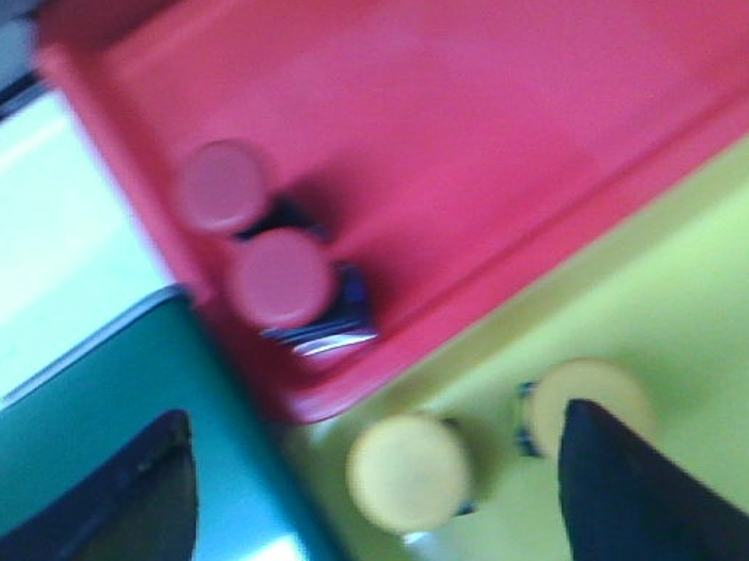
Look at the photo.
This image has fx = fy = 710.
<question>Side offset from my fingertips to the yellow button near [408, 470] (mm)?</question>
<answer>right 8</answer>
<question>Which is closer to the gripper's fingertips, the red button near [282, 283] or the red tray near [472, 100]?</question>
<answer>red button</answer>
<question>Along the gripper's axis, how far is the yellow button near [408, 470] ahead of the jaws (mm)?</question>
<answer>97</answer>
<question>up or down in the cam view to aim at the yellow button near [408, 470]</question>
<answer>down</answer>
